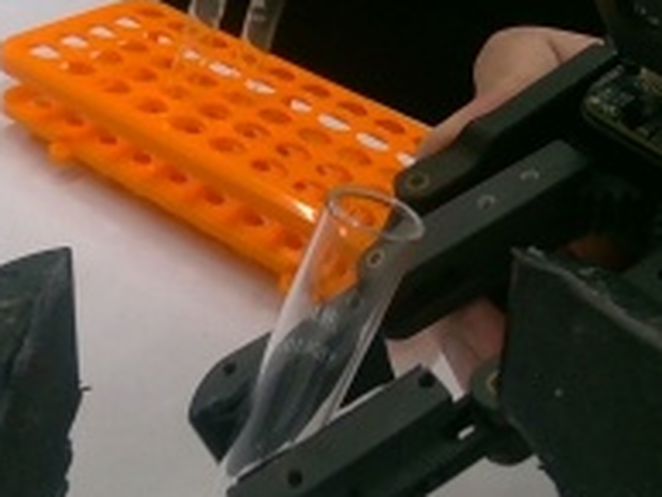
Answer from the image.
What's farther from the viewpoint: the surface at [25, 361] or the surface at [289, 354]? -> The surface at [289, 354], I'd say.
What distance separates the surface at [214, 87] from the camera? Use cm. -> I'd say 38.2 cm.
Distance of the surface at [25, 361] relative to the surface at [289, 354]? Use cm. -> They're about 5.3 cm apart.
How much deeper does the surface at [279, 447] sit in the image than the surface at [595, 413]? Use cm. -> Roughly 3.7 cm.
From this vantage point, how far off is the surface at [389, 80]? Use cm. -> Its depth is about 116.1 cm.
